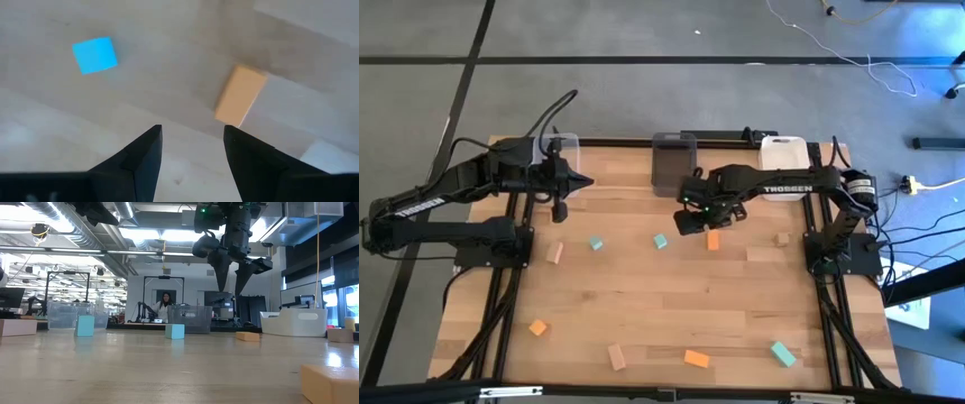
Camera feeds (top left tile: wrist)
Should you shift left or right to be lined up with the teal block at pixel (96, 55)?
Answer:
Hmm, left.
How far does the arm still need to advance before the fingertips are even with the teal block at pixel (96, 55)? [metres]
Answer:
0.09 m in the pointing direction.
